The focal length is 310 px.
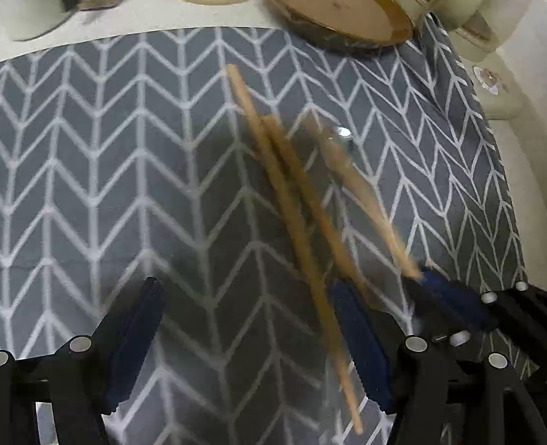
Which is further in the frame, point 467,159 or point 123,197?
point 467,159

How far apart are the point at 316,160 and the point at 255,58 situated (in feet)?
0.292

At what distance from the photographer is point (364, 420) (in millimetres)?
142

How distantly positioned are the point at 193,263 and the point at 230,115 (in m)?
0.091

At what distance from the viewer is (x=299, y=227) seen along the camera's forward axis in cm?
16.6

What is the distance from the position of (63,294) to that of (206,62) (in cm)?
16.9

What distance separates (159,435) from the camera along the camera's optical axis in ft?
0.375

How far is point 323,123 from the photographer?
193 mm

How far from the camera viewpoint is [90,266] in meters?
0.131

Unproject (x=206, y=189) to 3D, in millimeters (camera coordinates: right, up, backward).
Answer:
(-35, 17, -159)

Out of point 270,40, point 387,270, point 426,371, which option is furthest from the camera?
point 270,40

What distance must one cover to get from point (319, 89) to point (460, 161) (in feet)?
0.447

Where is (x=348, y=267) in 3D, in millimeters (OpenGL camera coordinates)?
(42, -25, -166)

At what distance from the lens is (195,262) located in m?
0.146

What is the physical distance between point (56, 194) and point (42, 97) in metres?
0.076

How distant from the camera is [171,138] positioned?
16.3 cm

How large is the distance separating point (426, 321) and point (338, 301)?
0.092 meters

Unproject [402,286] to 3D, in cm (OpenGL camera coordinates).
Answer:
(7.8, -3.9, -17.1)

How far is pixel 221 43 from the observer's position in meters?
0.193

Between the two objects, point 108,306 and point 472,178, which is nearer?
point 108,306

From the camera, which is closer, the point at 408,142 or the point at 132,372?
the point at 132,372

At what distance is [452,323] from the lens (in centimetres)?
13.6

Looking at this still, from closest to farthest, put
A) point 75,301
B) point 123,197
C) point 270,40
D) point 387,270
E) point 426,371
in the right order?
point 426,371
point 75,301
point 123,197
point 387,270
point 270,40
